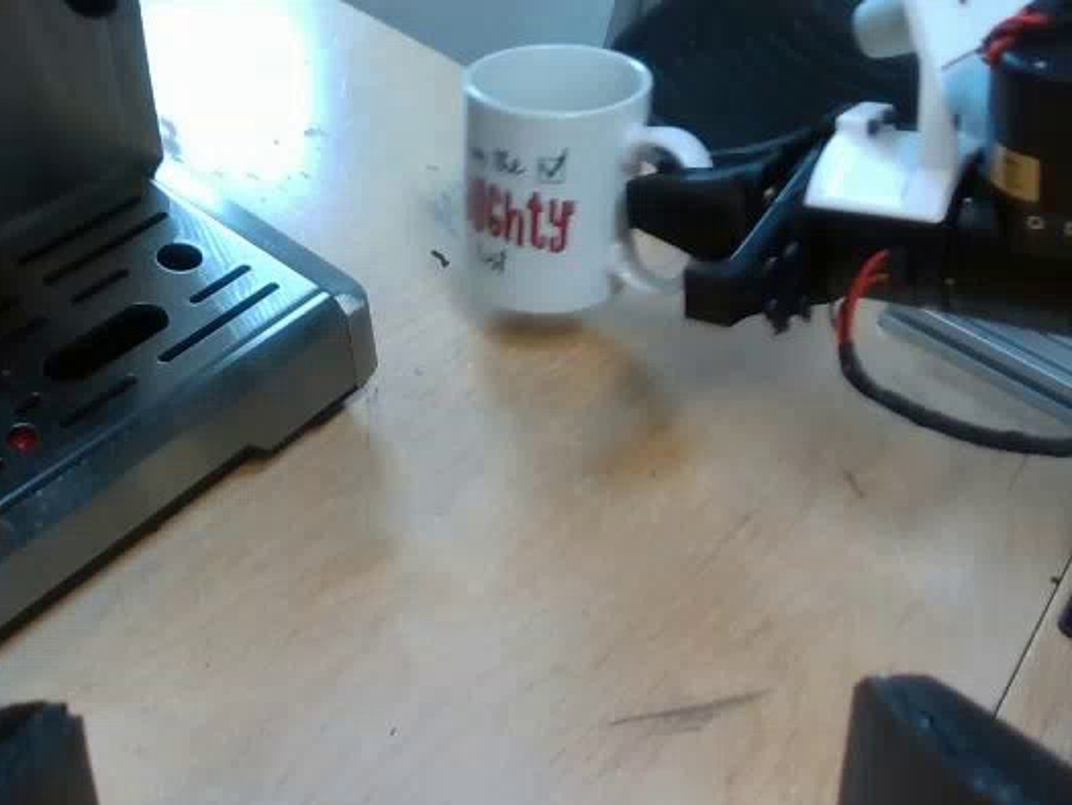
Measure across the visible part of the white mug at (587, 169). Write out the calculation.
Physical span ≈ 11.4 cm
Edge pixels: (585, 47), (590, 304)
Apparent span = √((590 − 585)² + (304 − 47)²) = 257 px
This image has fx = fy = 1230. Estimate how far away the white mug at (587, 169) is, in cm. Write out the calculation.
Depth = focal length × physical span ÷ apparent span = 1230 × 11.4 ÷ 257 = 54.6 cm
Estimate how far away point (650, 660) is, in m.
0.48
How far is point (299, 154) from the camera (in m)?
0.67
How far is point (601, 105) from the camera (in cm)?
56.0
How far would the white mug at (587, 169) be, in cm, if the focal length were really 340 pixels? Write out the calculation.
Depth = focal length × physical span ÷ apparent span = 340 × 11.4 ÷ 257 = 15.1 cm
